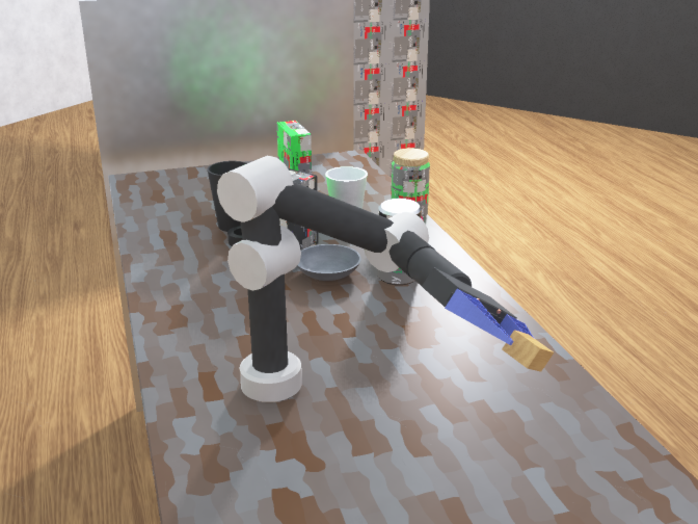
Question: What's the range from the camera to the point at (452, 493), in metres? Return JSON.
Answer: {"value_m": 0.87}

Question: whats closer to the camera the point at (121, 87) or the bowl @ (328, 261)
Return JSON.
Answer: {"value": "bowl @ (328, 261)"}

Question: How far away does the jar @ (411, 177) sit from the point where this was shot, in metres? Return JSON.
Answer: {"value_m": 1.48}

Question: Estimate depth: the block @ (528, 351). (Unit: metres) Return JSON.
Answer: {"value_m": 0.79}

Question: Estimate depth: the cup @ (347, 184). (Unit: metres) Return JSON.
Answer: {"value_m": 1.47}

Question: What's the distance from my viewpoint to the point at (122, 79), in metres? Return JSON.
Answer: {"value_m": 1.76}

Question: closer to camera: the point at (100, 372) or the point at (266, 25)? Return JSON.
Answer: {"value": "point at (266, 25)"}

